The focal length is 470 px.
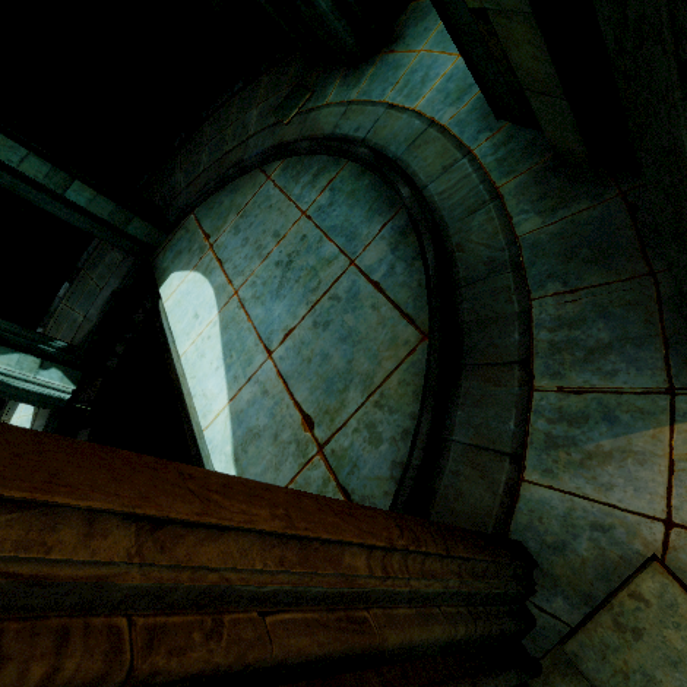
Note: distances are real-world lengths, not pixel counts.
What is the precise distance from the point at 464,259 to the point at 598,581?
2.86 metres

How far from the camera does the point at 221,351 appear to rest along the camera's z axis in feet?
22.4

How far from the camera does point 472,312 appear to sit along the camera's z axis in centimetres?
438

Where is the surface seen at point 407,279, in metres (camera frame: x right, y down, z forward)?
(0.71, -0.72, 5.12)

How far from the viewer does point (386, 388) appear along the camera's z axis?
15.6 feet

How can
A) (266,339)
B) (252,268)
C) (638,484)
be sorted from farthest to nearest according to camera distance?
(252,268), (266,339), (638,484)

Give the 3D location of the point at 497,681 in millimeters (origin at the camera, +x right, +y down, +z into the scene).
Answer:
(808, 1749, 2600)

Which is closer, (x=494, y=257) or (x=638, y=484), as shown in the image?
(x=638, y=484)

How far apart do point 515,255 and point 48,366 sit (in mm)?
8752

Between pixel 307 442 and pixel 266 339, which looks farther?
pixel 266 339

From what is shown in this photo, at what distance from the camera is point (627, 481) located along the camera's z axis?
317 cm

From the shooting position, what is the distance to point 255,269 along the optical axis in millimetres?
7127

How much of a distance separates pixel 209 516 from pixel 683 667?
2855 millimetres

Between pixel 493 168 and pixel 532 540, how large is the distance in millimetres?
3574

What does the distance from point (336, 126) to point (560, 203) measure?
4.22 m

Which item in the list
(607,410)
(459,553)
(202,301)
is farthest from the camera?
(202,301)

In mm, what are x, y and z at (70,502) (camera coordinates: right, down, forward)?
(-599, 344, 1082)

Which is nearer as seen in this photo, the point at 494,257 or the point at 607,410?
the point at 607,410

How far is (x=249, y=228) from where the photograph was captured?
772 centimetres

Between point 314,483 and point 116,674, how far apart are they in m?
3.80

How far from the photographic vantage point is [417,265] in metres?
5.11

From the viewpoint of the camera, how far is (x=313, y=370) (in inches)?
217

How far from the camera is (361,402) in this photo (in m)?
4.90
